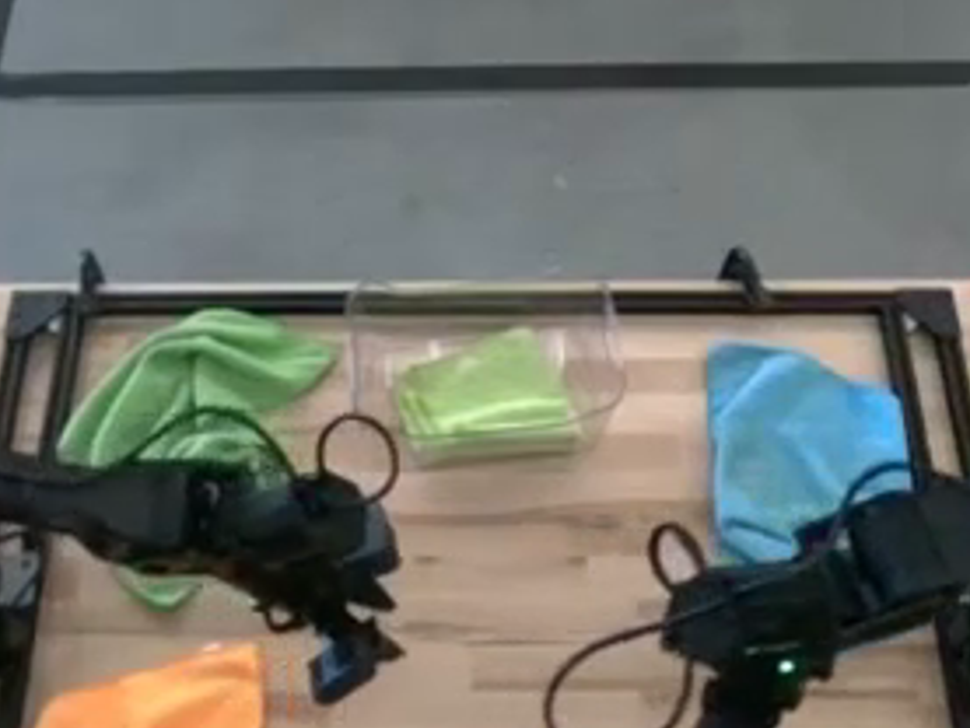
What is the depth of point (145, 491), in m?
0.755
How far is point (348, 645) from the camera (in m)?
0.829
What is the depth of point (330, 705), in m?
0.839
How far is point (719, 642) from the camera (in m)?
0.693
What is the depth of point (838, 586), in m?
0.683
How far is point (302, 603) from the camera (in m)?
0.851
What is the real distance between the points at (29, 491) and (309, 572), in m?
0.212
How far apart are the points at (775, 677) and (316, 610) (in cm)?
34.2
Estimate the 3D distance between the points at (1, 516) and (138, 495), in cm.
8.7
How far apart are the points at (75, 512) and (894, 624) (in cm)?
52.0
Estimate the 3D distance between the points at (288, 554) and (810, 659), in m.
0.361
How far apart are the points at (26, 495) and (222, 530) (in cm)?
13.0
